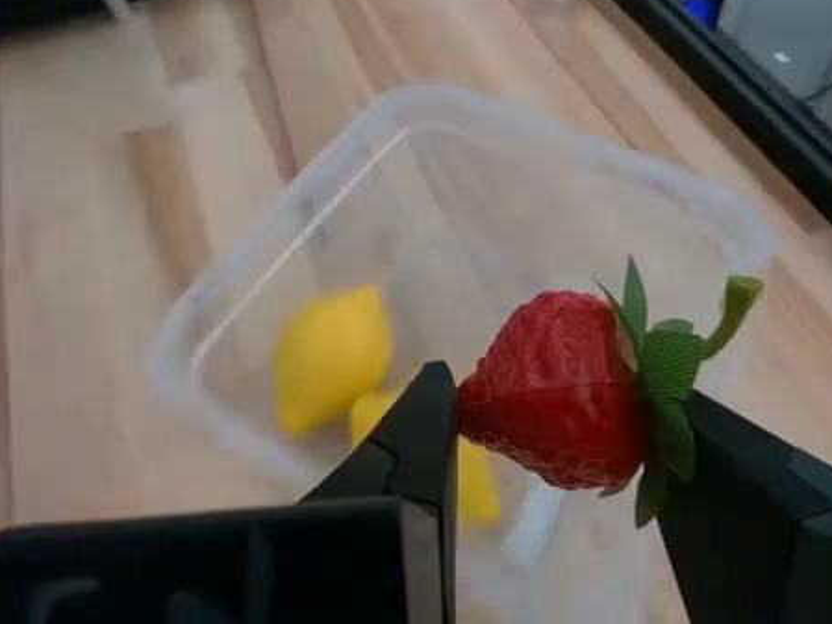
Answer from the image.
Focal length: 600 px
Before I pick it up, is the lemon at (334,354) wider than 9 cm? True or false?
False
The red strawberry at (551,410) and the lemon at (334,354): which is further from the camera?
I think the lemon.
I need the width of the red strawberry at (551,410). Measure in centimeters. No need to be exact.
Just about 3 cm.
